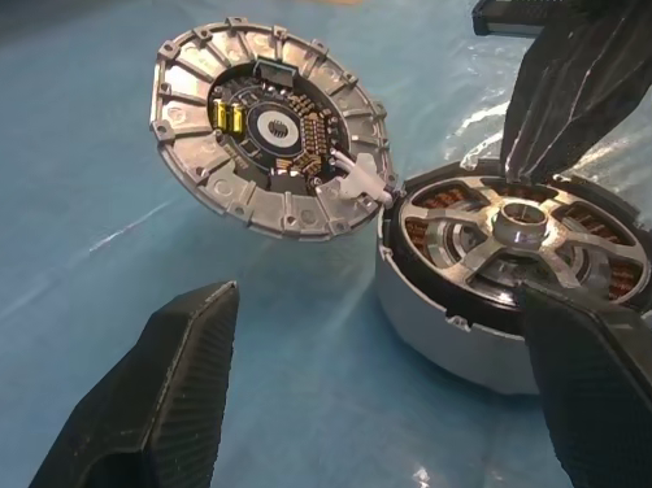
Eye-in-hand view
Looking at pixel <505, 331> and pixel <4, 217>, the one further back is pixel <4, 217>.
Pixel <12, 319> appears at a camera distance of 19.5 cm.
The distance from the camera to pixel <439, 271> comes out to 15.6 cm.
In this image, the depth of pixel <90, 203> is roughly 25.2 cm.
